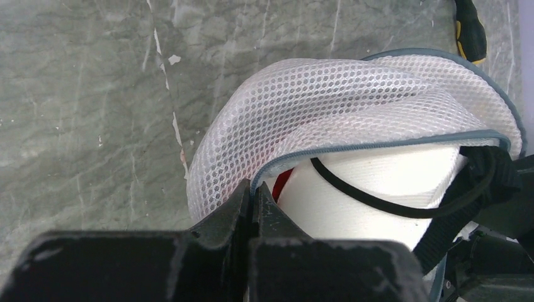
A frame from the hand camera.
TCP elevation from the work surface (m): 0.070
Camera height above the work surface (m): 0.203
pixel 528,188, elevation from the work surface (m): 0.140
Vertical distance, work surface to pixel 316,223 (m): 0.097
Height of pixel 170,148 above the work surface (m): 0.000
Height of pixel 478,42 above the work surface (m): 0.026
